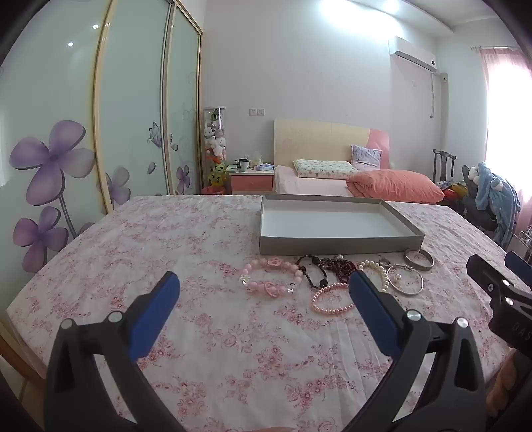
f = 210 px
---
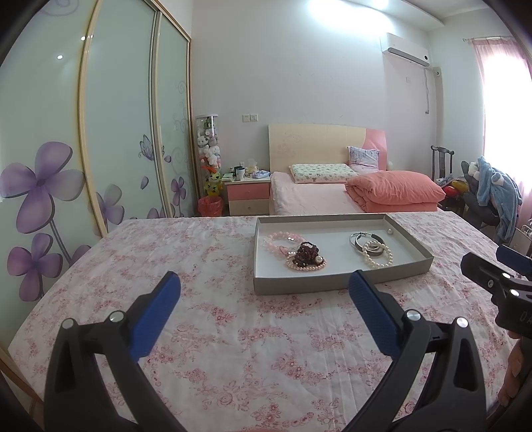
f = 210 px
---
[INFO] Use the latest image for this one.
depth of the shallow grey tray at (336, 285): 280 millimetres
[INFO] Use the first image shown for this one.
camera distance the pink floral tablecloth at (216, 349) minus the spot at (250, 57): -1685 millimetres
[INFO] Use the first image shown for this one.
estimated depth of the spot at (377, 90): 1974 millimetres
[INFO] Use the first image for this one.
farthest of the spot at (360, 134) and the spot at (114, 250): The spot at (360, 134)
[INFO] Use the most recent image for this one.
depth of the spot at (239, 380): 163 millimetres
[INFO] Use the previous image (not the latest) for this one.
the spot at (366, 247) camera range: 319 millimetres
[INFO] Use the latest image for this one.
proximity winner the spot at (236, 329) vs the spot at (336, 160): The spot at (236, 329)
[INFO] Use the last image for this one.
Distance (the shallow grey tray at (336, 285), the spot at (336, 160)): 2227 millimetres
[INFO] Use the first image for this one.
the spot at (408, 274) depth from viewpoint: 268 millimetres
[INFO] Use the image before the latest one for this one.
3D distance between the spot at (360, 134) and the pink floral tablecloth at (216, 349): 2593 millimetres
